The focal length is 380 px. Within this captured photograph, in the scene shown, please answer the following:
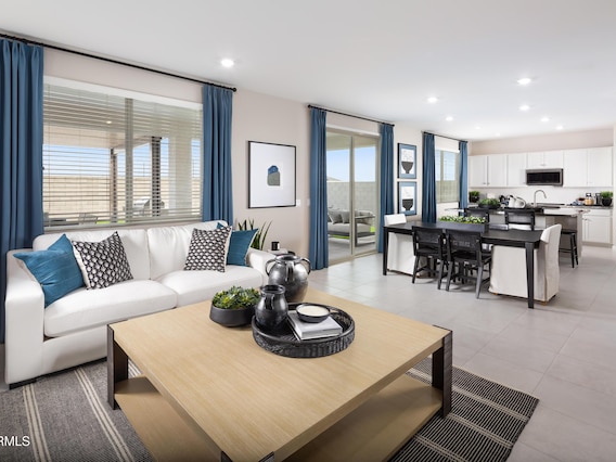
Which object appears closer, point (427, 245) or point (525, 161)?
point (427, 245)

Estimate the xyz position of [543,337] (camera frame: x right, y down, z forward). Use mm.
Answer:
(1985, 900, 3250)

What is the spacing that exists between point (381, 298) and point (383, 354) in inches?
102

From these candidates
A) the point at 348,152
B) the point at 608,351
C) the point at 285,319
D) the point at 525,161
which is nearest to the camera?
the point at 285,319

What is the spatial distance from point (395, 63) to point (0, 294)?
14.0 feet

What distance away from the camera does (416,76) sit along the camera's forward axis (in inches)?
177

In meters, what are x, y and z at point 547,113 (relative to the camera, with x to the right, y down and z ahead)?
(4.05, -1.99, 6.55)

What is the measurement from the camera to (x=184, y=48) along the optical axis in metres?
3.51

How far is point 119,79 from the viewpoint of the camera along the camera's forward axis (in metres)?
3.81

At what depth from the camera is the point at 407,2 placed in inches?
108

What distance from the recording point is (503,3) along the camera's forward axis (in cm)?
277

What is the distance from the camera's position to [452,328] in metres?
3.47

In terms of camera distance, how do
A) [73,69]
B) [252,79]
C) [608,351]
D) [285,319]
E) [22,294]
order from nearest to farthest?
[285,319] < [22,294] < [608,351] < [73,69] < [252,79]

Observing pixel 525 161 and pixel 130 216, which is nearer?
pixel 130 216

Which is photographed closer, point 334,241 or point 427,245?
point 427,245

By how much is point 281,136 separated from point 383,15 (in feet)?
8.66

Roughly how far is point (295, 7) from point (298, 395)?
2.60 m

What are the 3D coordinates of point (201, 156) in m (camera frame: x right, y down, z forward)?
(-1.26, -0.87, 4.46)

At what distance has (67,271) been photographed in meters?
2.82

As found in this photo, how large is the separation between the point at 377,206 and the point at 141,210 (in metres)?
4.51

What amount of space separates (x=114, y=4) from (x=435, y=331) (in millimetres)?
3077

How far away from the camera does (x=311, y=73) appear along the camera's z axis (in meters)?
4.31

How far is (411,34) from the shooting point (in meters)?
3.28
